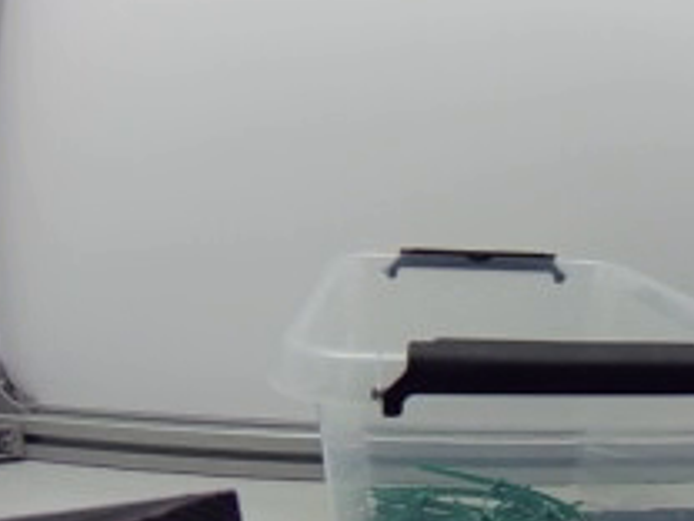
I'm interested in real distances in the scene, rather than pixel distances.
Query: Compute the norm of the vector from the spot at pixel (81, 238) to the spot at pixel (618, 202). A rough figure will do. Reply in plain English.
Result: My estimate is 46 centimeters.
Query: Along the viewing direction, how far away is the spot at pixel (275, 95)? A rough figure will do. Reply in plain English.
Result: That's 61 centimeters.
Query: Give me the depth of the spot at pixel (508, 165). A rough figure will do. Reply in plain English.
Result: 60 centimeters or so.
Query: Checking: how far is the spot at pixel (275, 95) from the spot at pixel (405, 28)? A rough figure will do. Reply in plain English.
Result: That's roughly 12 centimeters.
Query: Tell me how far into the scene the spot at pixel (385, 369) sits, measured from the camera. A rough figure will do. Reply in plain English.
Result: 23 centimeters.
